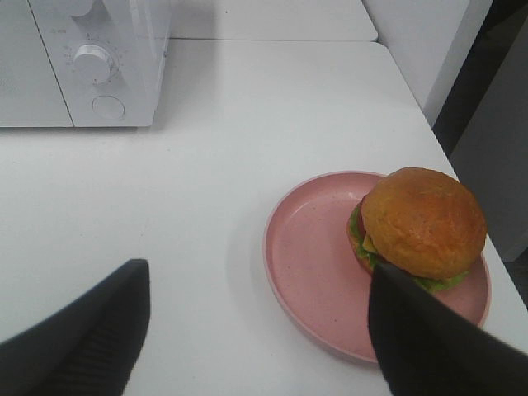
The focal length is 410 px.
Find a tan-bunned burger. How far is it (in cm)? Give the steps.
Location: (422, 221)
Endpoints: (378, 182), (471, 263)
Size in the image = sqrt((471 - 378)^2 + (263 - 182)^2) = 123 px
Real size: about 9.8 cm
Depth = focal length * real size / size in the image = 410 * 9.8 / 123 = 32.7 cm
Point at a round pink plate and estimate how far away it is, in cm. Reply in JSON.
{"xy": [309, 264], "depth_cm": 40.5}
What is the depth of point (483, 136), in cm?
120.1
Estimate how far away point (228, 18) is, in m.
0.72
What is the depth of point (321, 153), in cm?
51.6
